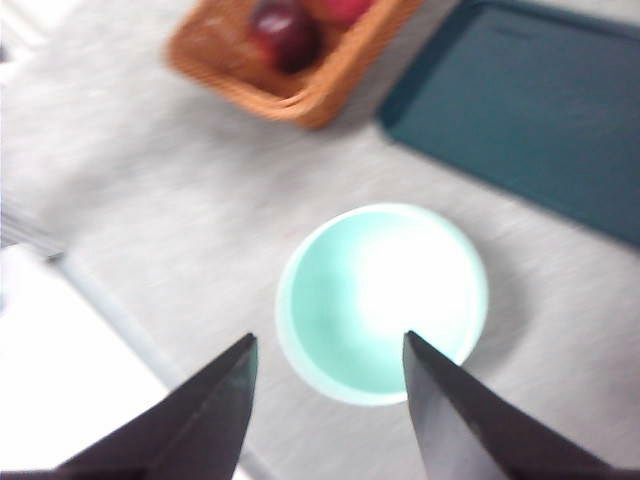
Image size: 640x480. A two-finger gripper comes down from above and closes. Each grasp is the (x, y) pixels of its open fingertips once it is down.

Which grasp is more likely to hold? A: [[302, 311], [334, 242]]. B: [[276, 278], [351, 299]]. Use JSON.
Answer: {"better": "B", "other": "too_narrow"}

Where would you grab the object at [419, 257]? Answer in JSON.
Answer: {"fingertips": [[387, 452], [397, 327]]}

